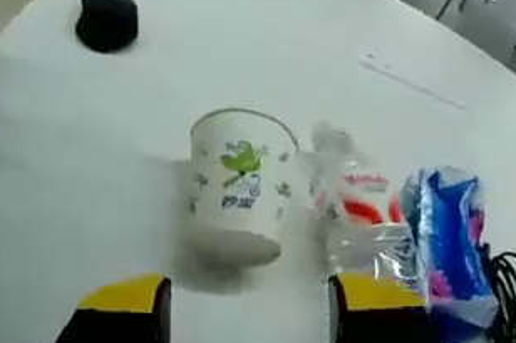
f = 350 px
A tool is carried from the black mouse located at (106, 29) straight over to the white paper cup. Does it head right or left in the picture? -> Right
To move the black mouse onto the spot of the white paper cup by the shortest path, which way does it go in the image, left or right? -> Right
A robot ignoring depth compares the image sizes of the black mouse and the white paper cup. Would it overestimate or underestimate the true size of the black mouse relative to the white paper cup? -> Underestimate
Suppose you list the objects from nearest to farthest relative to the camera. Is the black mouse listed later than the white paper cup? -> Yes
